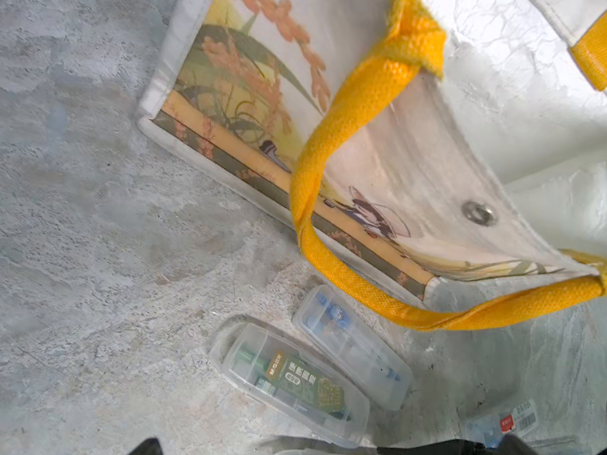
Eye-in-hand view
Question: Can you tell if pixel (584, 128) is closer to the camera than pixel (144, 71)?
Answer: yes

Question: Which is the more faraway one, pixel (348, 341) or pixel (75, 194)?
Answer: pixel (348, 341)

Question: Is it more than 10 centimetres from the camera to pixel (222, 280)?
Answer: yes

